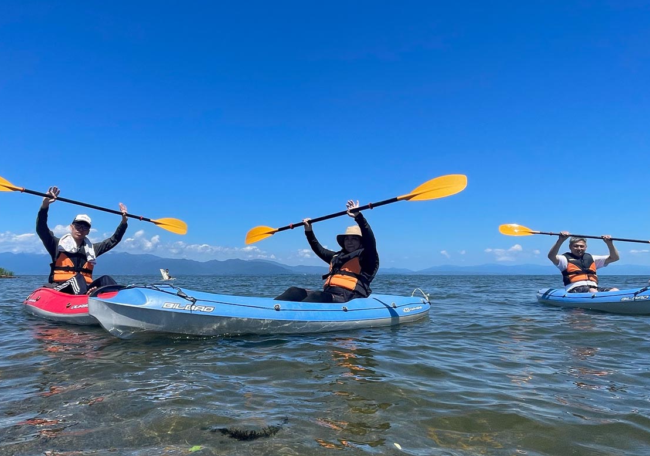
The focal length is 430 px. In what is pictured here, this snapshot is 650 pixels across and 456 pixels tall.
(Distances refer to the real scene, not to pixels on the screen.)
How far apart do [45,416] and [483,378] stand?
15.9 ft

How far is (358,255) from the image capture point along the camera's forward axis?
30.8 ft

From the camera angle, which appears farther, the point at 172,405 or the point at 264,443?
the point at 172,405

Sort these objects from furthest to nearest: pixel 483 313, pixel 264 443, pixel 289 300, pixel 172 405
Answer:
pixel 483 313 > pixel 289 300 > pixel 172 405 > pixel 264 443

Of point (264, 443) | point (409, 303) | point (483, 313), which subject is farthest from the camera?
point (483, 313)

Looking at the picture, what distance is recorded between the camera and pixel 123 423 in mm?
3733

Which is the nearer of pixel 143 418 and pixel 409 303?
pixel 143 418

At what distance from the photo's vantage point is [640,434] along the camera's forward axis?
4.00 m

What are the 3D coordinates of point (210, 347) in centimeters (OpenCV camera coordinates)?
(-188, 194, 703)

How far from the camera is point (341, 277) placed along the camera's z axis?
31.4ft

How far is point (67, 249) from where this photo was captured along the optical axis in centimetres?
930

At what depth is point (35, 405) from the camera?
13.3 feet

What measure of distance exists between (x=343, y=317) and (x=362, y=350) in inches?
63.3

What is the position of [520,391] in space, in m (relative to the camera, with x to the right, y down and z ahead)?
(2.14, 1.80, 5.11)

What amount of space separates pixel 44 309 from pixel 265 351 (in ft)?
18.1

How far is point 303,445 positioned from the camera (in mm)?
3474

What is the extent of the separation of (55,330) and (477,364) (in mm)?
7518

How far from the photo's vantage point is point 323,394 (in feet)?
15.8

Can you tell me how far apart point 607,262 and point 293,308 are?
1100 centimetres

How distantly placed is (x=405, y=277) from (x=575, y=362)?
55.5 meters

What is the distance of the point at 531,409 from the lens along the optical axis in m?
4.48

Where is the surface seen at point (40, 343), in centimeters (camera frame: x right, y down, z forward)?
(-467, 190, 684)

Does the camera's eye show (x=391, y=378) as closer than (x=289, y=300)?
Yes
